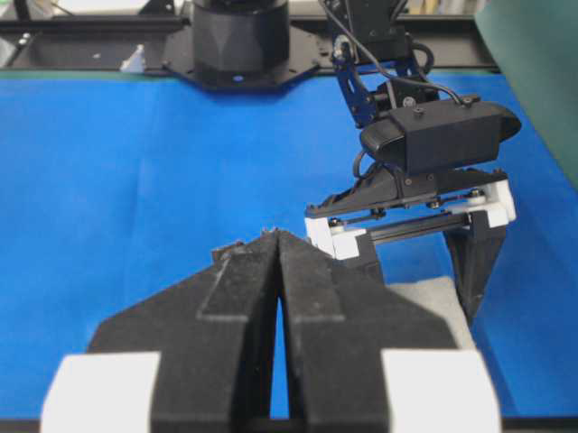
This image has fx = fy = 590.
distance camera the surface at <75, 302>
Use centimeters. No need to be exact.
around 48 cm
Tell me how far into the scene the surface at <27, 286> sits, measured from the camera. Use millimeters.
around 488 mm
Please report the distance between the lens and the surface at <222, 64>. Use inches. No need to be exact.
around 29 in
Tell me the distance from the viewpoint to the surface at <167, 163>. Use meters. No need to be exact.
around 0.62 m
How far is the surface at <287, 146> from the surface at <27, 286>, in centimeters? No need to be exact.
around 30 cm
